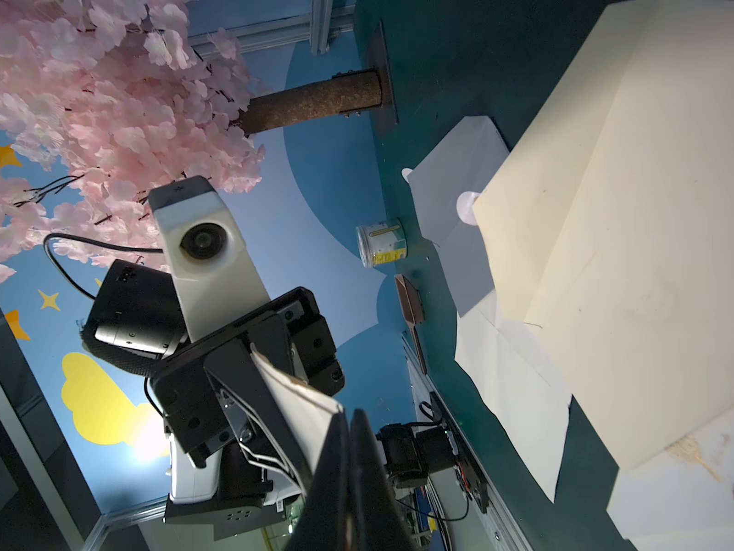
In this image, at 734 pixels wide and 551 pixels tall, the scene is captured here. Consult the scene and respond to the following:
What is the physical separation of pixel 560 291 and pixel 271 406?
212mm

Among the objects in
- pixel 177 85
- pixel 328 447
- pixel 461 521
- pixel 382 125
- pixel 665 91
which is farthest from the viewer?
pixel 461 521

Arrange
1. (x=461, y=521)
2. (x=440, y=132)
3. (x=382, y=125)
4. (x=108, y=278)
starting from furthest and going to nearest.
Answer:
(x=461, y=521)
(x=382, y=125)
(x=440, y=132)
(x=108, y=278)

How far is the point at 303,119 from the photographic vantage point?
0.524 metres

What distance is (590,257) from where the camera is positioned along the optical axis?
20.3cm

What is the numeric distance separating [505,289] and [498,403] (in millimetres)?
172

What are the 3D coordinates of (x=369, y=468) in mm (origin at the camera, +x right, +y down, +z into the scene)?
(0, 41, 74)

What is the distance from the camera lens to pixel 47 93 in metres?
0.324

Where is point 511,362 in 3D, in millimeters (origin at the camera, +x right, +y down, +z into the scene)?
(144, 80, 328)

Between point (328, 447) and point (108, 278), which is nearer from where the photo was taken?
point (328, 447)

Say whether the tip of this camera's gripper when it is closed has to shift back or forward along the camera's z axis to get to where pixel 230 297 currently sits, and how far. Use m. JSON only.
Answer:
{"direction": "forward", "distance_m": 0.072}

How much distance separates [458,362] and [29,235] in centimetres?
64.4

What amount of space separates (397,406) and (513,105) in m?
0.856

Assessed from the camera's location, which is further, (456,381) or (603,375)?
(456,381)

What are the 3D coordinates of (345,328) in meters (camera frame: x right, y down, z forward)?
(-0.062, 0.132, 0.852)

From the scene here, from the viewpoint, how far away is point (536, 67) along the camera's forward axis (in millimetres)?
204

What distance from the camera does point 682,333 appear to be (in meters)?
0.163

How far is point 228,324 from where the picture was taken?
0.544 ft

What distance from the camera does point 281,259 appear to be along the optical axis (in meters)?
0.774

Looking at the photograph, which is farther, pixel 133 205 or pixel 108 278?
pixel 133 205

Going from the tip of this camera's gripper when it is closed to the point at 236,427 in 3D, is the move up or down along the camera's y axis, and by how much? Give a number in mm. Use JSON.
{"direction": "down", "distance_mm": 29}

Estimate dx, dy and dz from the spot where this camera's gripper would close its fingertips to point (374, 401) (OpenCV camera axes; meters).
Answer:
(0.024, 0.295, 0.833)

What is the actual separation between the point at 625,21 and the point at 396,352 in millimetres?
816

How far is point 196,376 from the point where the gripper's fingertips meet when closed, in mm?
98

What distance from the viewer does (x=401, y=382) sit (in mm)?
924

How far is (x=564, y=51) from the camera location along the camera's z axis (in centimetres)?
18.3

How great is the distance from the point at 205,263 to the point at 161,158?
36.7 centimetres
